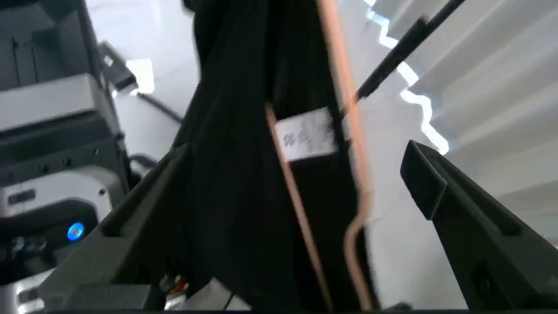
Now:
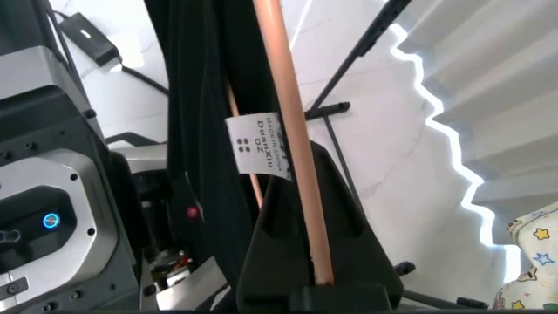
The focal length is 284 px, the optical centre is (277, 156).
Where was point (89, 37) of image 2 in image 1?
[111, 63]
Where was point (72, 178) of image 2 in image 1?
[101, 192]
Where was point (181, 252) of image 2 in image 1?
[178, 277]
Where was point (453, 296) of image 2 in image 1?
out of view
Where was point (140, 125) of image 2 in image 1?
[149, 148]
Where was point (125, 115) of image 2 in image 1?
[136, 138]
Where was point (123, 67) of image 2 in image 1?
[138, 93]
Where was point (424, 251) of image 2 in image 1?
[421, 293]
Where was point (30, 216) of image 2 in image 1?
[58, 225]
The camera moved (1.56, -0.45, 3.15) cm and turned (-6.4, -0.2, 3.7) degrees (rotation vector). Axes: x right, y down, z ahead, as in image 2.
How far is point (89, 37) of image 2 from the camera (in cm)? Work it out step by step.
Match in image 1: (111, 63)
Lens distortion: small
With the camera's turn undone = (111, 63) rotated by (6.4, 0.2, -3.7) degrees = (98, 38)
Disparity in x = 98 - 89 = 9 px, too small to triangulate
Depth by eye ~ 104.8 cm
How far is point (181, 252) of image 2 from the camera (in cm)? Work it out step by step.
Match in image 1: (178, 277)
Lens distortion: small
With the camera's turn undone = (178, 277) rotated by (6.4, 0.2, -3.7) degrees = (190, 247)
Disparity in x = 190 - 181 = 9 px, too small to triangulate
Depth by eye ~ 84.0 cm
